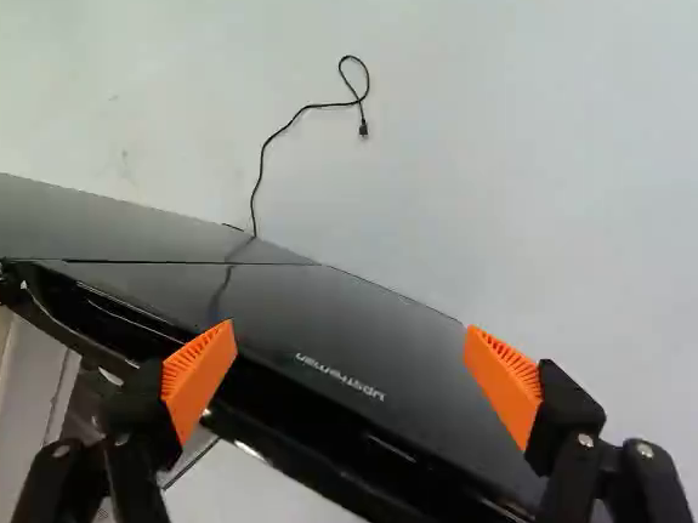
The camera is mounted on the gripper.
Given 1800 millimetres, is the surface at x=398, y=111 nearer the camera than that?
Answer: yes
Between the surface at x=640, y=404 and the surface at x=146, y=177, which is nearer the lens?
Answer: the surface at x=640, y=404
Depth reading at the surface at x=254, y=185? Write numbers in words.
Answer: one thousand sixty-eight millimetres
